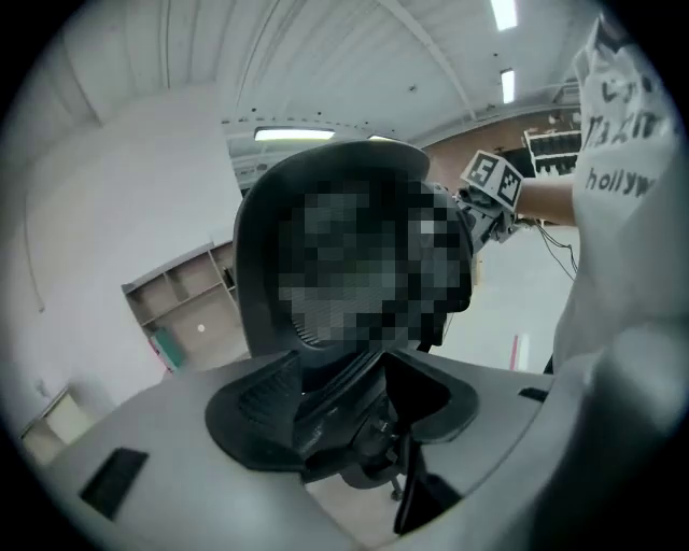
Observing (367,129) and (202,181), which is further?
(367,129)

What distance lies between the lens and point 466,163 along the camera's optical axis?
3.25 m

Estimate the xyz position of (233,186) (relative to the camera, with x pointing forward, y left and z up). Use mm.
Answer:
(998, 833, 646)

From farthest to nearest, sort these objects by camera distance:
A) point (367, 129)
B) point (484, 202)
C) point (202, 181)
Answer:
point (367, 129) > point (202, 181) > point (484, 202)

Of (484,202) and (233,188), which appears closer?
(484,202)

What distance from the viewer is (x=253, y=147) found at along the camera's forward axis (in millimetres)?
2121

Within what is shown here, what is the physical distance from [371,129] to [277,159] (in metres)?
2.20

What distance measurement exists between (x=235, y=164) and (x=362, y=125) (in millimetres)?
2583

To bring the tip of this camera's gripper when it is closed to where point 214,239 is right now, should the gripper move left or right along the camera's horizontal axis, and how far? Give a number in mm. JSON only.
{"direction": "left", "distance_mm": 911}

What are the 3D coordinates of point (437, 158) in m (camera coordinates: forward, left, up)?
(3.741, -2.695, 3.288)

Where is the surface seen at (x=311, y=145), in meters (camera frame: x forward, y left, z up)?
(2.811, 0.665, 2.607)

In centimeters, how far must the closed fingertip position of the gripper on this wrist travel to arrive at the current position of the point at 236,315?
124.3

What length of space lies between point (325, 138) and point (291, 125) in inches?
24.42

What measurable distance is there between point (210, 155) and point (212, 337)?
1.35 metres

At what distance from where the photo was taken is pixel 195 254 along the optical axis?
2.703ft

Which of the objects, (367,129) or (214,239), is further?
(367,129)

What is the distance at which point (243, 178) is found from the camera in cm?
273.9

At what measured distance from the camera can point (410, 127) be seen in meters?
3.10

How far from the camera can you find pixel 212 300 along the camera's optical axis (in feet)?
3.07

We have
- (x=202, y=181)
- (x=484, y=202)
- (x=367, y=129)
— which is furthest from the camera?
(x=367, y=129)

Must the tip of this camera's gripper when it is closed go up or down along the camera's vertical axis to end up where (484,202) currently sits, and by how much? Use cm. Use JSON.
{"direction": "up", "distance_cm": 17.2}

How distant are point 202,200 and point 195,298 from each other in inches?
26.90

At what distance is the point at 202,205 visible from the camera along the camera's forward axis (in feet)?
2.88

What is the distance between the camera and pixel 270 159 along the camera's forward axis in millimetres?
2609

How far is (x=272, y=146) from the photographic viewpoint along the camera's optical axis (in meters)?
2.33

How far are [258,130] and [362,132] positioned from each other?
2.51 meters

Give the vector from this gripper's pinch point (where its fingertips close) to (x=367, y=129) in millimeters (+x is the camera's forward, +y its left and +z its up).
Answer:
(2781, -513, 3218)
